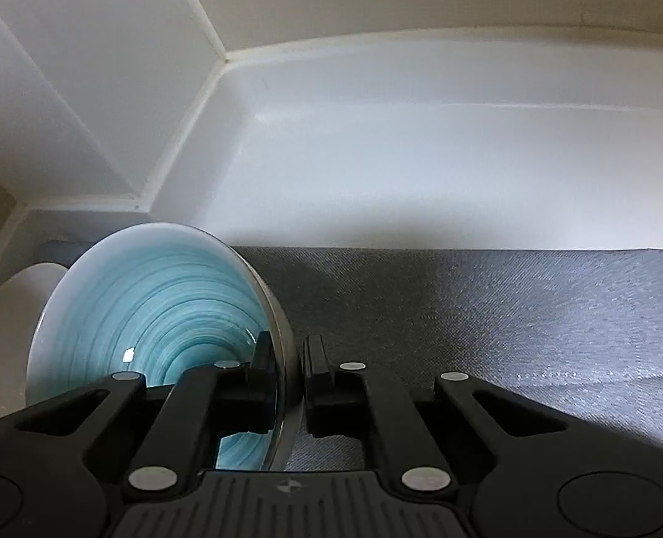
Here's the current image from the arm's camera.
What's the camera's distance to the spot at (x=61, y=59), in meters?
0.198 m
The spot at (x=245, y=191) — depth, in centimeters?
32.7 cm
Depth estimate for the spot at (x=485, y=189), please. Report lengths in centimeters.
27.2 cm
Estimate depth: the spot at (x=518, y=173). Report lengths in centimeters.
27.2 cm
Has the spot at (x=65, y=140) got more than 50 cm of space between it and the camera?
Nope
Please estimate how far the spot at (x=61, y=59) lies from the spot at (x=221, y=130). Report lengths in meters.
0.151 m
